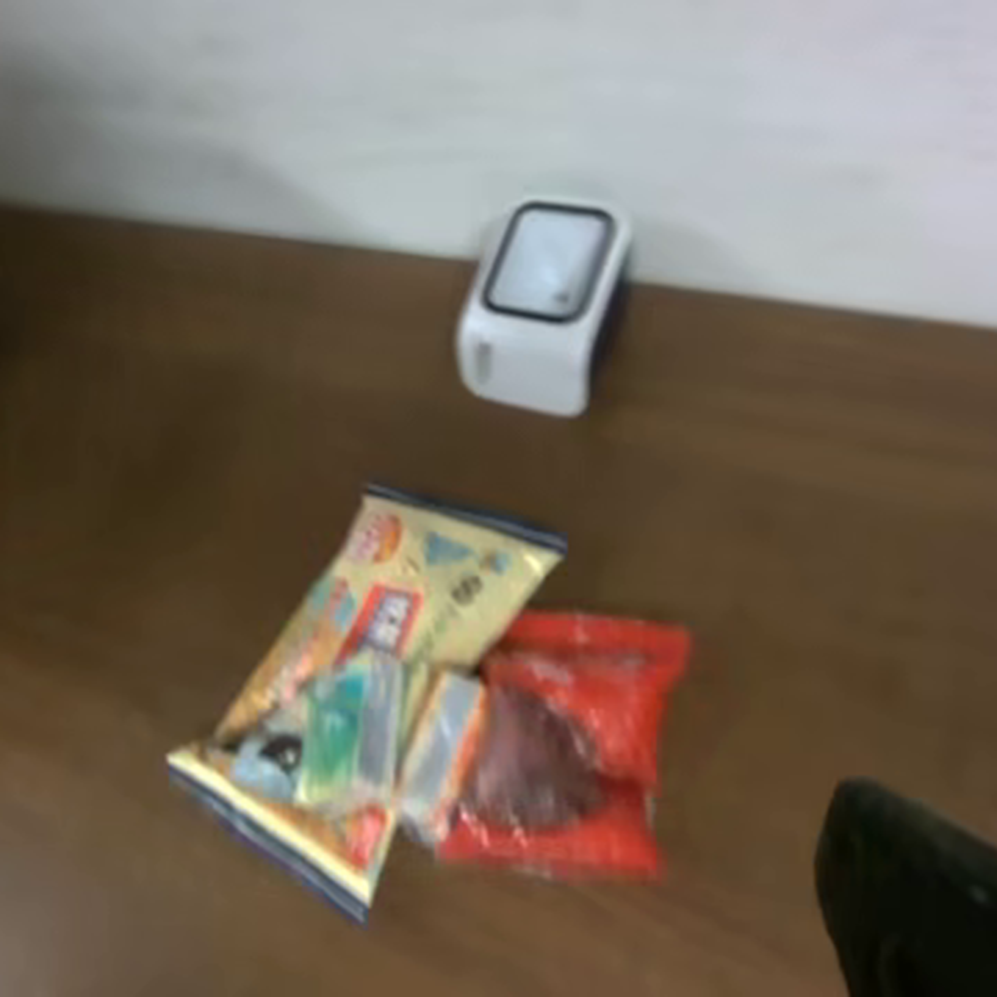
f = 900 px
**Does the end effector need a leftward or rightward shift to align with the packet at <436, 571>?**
Going by the photo, right.

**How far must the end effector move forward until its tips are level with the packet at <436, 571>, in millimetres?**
About 364 mm, forward only.

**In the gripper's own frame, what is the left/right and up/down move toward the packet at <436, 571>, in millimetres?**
The gripper should go 27 mm right and 174 mm down.

